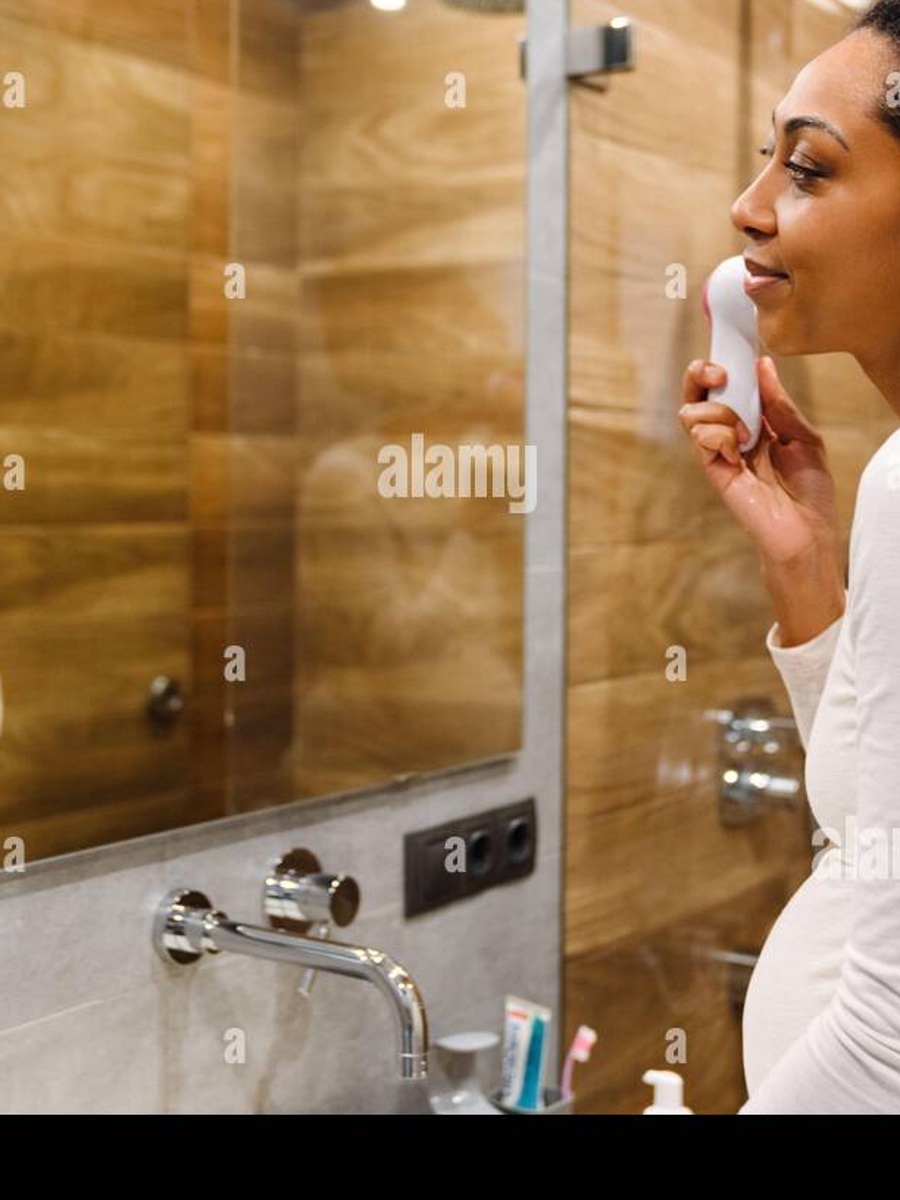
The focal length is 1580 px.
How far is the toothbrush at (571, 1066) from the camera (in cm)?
156.8
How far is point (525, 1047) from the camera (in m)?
1.475
